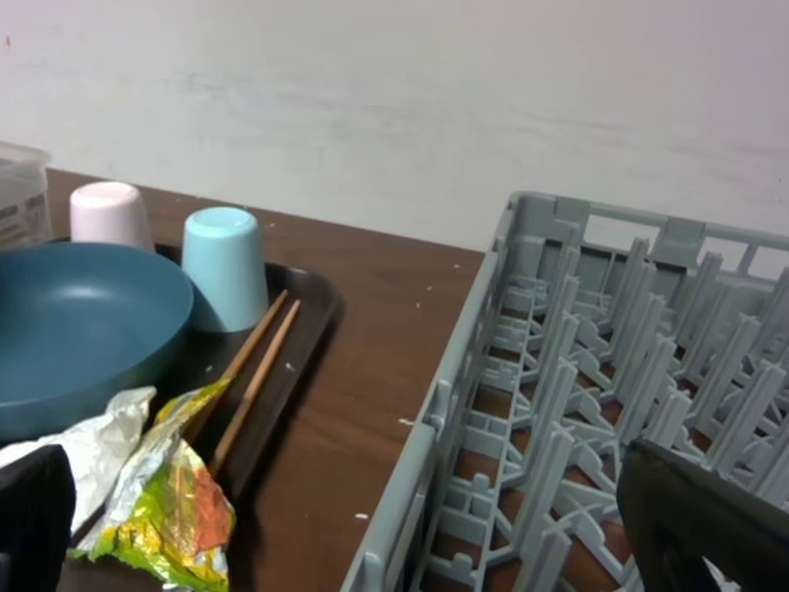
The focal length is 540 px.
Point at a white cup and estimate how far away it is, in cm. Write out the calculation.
Position in the image: (109, 216)
Edge pixels: (69, 216), (147, 216)
Size in pixels = 147 - 69 = 78 px
Actual size ≈ 6.2 cm
Depth = focal length × actual size / size in pixels = 540 × 6.2 / 78 = 42.9 cm
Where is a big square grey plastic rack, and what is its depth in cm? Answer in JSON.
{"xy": [650, 379], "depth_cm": 31.0}
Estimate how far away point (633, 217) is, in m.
0.47
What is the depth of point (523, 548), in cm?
26.3
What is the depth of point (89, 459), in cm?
27.2
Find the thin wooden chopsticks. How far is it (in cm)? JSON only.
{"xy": [267, 365], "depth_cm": 38.6}
